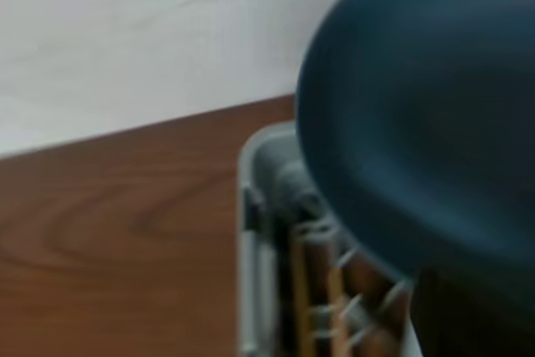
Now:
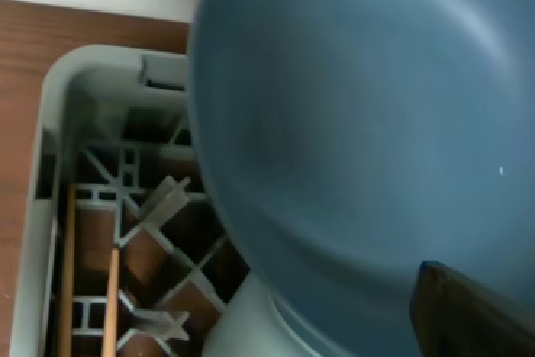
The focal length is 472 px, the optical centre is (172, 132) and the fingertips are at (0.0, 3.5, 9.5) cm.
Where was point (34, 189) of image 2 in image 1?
[242, 225]
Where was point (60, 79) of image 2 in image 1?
[248, 154]
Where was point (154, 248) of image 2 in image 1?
[368, 266]
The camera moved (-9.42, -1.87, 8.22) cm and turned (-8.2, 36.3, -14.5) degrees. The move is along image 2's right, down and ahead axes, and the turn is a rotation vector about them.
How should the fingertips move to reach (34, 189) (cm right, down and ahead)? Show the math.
In image 1: (242, 225)
Lens distortion: small
With the camera's turn undone = (242, 225) rotated by (8.2, -36.3, 14.5) degrees = (-94, 136)
Parallax in x = -94 - 34 = -128 px
Pixels from centre = -94 - 172 = -266 px
Depth = (focal length * move right - pixels from centre * move ahead) / parallax = (472 * (-9.42) - (-266) * 8.22) / (-128) = (-4446.24 - (-2186.52)) / (-128) = -2259.72 / (-128) = 17.7 cm
Right of the camera = (x - centre x) * depth / focal length = (34 - 172) * 17.7 / 472 = -5.2 cm
Down from the camera = (y - centre y) * depth / focal length = (189 - 132) * 17.7 / 472 = 2.1 cm
Offset = (right, down, depth) - fingertips = (-5.2, 2.1, 17.7) - (0.0, 3.5, 9.5) = (-5.2, -1.4, 8.2) cm
Between the fingers? no
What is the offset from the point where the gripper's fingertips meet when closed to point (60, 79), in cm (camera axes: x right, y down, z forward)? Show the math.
In image 1: (248, 154)
Lens distortion: small
With the camera's turn undone = (248, 154) rotated by (8.2, -36.3, 14.5) degrees = (-67, 62)
Parallax in x = -67 - 60 = -127 px
Pixels from centre = -67 - 172 = -239 px
Depth = (focal length * move right - pixels from centre * move ahead) / parallax = (472 * (-9.42) - (-239) * 8.22) / (-127) = (-4446.24 - (-1964.58)) / (-127) = -2481.66 / (-127) = 19.5 cm
Right of the camera = (x - centre x) * depth / focal length = (60 - 172) * 19.5 / 472 = -4.6 cm
Down from the camera = (y - centre y) * depth / focal length = (79 - 132) * 19.5 / 472 = -2.2 cm
Offset = (right, down, depth) - fingertips = (-4.6, -2.2, 19.5) - (0.0, 3.5, 9.5) = (-4.6, -5.7, 10.0) cm
Between the fingers? no
